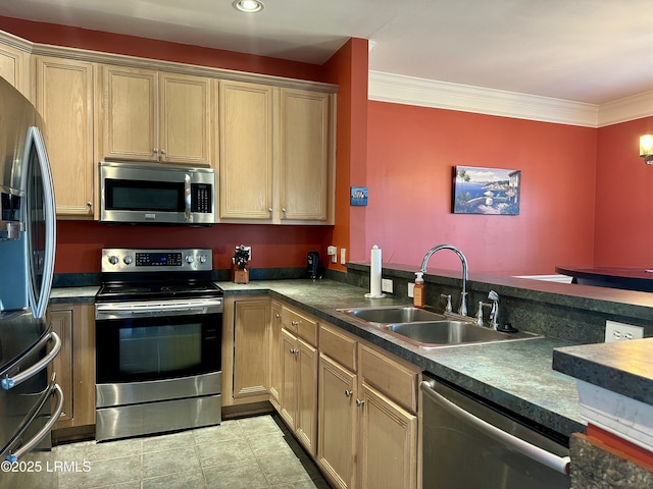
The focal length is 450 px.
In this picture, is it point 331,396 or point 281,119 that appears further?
point 281,119

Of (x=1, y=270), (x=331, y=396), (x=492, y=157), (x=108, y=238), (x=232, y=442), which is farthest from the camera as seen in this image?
(x=492, y=157)

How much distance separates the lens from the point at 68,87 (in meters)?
2.84

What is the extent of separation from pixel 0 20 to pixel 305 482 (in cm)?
344

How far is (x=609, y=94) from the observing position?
4.55 metres

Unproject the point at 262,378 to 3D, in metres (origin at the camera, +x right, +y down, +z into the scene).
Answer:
(-0.45, 0.94, 3.11)

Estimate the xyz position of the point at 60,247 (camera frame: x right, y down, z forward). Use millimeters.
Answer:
(-1866, 18, 3127)

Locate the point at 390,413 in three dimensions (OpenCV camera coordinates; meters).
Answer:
(0.23, 0.60, 1.59)

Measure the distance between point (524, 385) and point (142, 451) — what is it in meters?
2.33

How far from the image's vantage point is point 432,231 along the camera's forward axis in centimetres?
434

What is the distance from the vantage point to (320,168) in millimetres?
3500

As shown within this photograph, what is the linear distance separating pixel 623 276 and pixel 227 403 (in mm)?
2990

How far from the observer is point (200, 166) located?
10.4 feet

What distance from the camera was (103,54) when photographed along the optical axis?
2895mm

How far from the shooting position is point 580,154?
4980 millimetres

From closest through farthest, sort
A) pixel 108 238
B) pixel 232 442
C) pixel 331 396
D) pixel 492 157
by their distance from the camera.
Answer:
pixel 331 396 < pixel 232 442 < pixel 108 238 < pixel 492 157

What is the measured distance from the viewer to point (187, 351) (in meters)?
2.85

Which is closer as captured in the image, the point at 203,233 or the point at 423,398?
the point at 423,398

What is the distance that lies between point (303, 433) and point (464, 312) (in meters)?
1.15

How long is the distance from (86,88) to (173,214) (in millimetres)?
972

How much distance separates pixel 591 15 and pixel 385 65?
1.54m

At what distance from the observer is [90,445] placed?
2.68 meters

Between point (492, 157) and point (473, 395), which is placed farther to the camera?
point (492, 157)
